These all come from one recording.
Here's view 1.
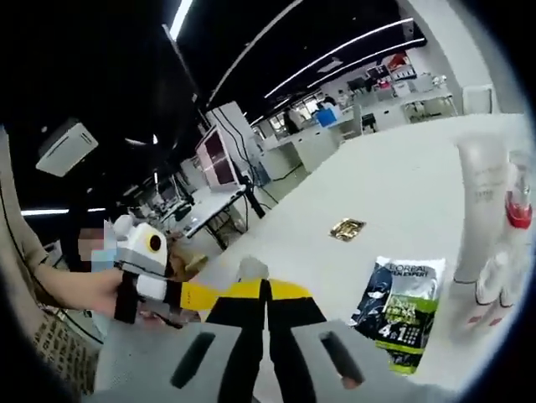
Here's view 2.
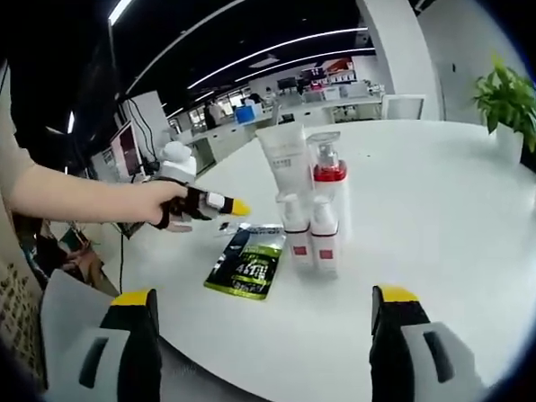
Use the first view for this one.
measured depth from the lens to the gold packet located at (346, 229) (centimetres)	35.0
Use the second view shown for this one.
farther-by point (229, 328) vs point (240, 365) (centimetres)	4.9
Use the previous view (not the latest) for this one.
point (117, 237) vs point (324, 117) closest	point (117, 237)
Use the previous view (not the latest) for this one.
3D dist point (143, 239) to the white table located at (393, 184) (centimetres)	53.2
